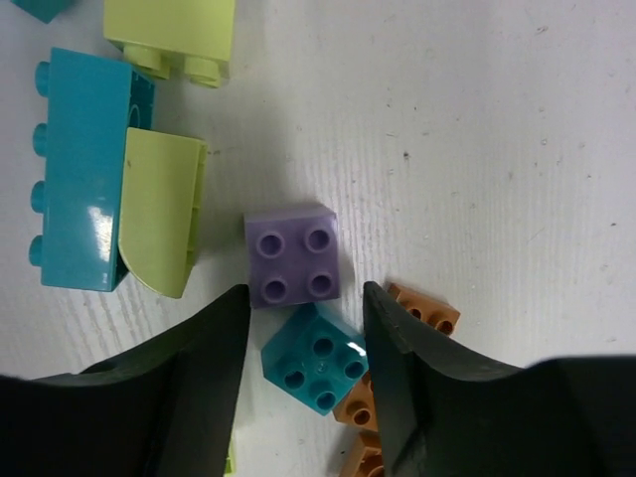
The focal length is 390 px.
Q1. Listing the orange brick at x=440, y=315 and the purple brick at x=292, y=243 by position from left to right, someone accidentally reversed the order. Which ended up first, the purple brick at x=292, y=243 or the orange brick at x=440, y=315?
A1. the orange brick

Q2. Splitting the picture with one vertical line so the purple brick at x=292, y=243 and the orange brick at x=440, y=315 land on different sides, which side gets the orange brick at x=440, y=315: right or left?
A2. right

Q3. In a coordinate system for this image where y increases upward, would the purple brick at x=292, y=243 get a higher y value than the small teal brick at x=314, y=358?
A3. yes

